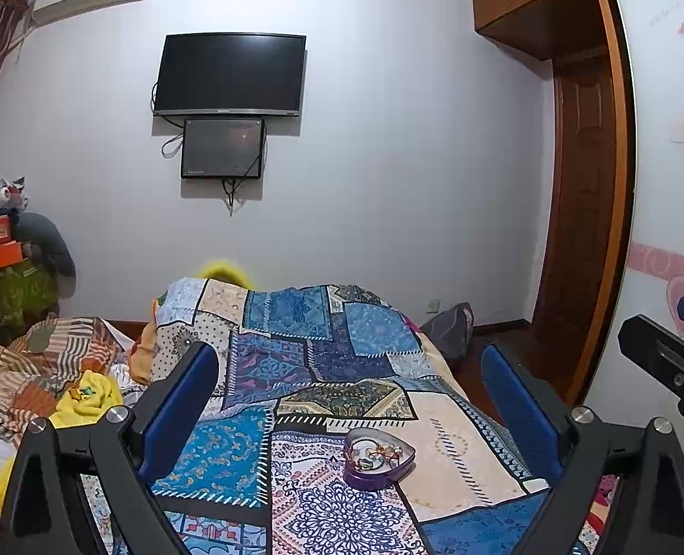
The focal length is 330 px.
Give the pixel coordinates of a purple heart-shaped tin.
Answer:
(377, 461)

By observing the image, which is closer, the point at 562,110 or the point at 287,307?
the point at 287,307

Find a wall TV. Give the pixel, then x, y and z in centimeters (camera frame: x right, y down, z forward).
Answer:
[232, 74], at (-53.0, -94.7, 128.3)

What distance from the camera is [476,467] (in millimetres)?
396

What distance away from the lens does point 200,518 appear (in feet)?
0.889

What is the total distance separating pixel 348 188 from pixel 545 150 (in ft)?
4.816

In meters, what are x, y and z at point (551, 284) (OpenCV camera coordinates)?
(1.424, 0.069, 1.931)

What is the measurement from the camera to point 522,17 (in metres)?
1.185

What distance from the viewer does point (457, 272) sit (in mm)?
1951

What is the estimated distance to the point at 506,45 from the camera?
159.8cm

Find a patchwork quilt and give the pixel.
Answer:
(328, 380)

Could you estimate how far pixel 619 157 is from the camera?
82.8cm

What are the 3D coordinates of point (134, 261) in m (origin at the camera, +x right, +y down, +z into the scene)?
(-1.078, -0.066, 1.474)

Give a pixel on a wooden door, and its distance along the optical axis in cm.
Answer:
[586, 208], 159.2 cm

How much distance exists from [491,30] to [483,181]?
3.317 feet

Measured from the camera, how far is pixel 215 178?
4.723 feet

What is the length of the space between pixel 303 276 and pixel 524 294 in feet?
5.294

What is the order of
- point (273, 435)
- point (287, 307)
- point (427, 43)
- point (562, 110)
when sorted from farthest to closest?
point (562, 110) > point (427, 43) > point (287, 307) > point (273, 435)

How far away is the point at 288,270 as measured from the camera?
1692 millimetres

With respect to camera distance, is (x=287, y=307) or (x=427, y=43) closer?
(x=287, y=307)

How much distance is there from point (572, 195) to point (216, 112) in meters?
2.126
